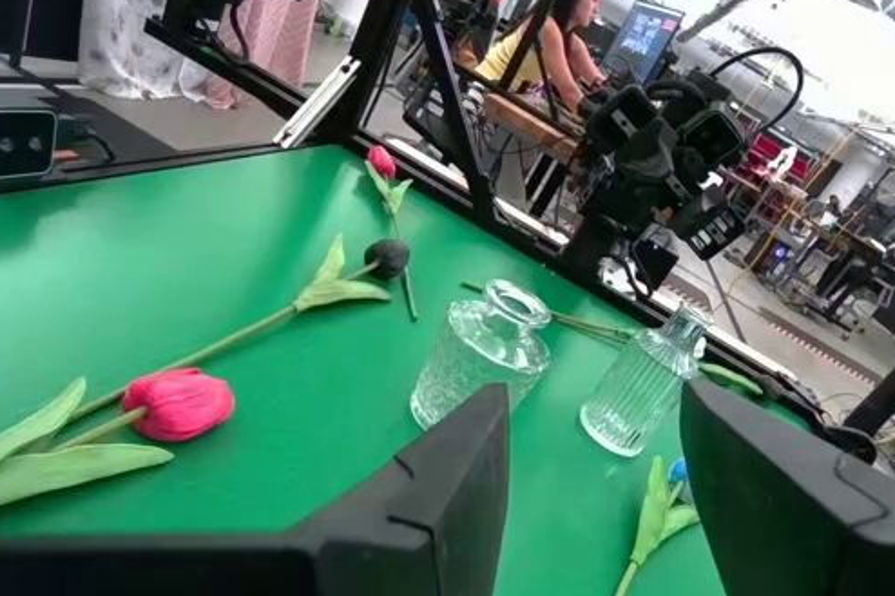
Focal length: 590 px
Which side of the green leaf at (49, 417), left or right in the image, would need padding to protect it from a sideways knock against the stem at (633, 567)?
Right
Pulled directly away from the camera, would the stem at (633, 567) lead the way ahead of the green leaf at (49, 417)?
Yes
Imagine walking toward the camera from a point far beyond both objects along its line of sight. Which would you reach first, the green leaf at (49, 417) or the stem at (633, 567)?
The stem
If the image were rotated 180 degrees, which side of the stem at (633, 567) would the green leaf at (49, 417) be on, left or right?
Right
